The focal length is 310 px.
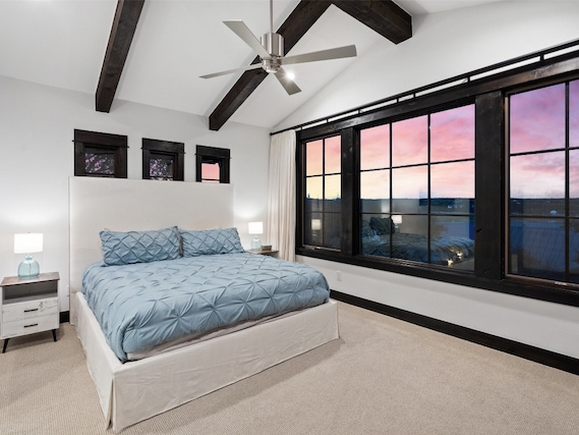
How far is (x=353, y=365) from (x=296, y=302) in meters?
0.66

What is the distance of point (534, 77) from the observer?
2.55 meters

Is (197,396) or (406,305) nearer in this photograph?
(197,396)

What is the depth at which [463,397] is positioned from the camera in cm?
210

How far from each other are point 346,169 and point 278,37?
215 cm

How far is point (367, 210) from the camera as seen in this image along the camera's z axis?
4.05m

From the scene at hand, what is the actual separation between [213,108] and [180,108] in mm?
446

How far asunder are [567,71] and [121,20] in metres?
3.58

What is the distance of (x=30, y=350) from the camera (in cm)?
265

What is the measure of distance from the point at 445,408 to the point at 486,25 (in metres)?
3.13

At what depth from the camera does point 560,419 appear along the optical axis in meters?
1.91

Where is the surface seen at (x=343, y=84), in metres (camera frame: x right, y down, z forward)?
(0.71, -1.76, 4.10)

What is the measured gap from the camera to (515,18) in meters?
2.68

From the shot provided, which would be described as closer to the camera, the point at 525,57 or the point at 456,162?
the point at 525,57

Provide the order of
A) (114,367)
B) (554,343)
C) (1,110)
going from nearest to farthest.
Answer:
(114,367)
(554,343)
(1,110)

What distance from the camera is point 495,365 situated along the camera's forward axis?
8.31ft

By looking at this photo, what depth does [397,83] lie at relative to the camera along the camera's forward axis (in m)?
3.50

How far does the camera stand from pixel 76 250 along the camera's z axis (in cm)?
339

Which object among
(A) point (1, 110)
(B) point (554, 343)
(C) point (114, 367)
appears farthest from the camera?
(A) point (1, 110)

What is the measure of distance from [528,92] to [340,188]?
2.17 meters

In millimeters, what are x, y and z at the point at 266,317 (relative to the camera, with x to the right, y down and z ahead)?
(-188, 789, 2440)

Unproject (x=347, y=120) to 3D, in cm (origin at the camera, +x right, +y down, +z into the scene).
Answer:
(75, -126, 405)

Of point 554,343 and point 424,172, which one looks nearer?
point 554,343
